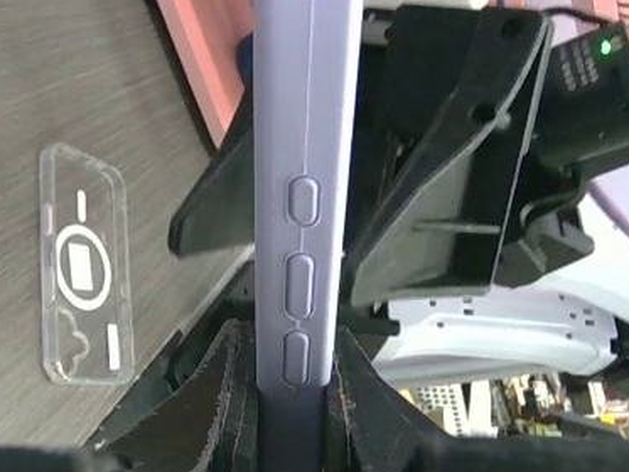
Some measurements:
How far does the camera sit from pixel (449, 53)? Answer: About 9.6 inches
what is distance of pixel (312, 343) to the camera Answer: About 3.8 inches
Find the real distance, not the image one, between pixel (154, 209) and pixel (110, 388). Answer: About 6.0 inches
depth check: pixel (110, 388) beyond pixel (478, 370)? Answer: No
